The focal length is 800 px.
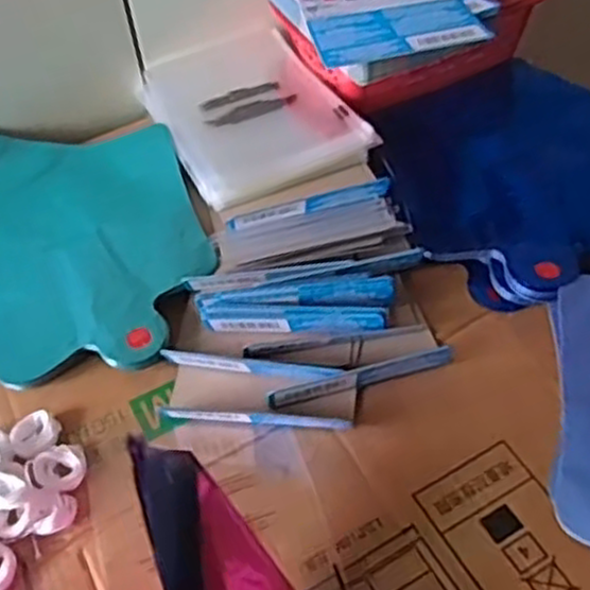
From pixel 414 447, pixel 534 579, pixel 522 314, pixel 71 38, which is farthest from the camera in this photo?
pixel 71 38

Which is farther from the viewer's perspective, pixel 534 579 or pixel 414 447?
pixel 414 447

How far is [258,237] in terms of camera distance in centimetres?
55.1

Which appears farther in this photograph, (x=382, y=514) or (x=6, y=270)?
(x=6, y=270)

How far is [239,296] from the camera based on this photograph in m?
0.52

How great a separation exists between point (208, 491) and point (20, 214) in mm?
307

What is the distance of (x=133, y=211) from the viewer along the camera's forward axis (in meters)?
0.58

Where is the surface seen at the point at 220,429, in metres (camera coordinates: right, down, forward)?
(-0.046, 0.081, 0.490)

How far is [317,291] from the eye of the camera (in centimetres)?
51.2

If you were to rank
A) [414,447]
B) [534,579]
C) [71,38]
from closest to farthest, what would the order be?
1. [534,579]
2. [414,447]
3. [71,38]

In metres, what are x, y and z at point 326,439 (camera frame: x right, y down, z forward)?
(0.018, 0.085, 0.480)

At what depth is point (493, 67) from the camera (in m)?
0.70

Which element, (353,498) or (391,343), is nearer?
(353,498)

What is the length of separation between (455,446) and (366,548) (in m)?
0.08

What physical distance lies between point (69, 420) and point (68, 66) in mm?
348

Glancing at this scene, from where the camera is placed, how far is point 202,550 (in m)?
0.39

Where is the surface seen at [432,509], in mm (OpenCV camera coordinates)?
(76, 119, 456)

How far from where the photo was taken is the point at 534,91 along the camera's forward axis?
68.9 centimetres

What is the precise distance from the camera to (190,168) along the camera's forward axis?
1.976 feet

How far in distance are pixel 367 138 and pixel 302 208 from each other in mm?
89

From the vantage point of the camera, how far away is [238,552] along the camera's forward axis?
0.41m

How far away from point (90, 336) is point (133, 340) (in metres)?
0.03

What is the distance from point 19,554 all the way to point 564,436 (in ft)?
1.04
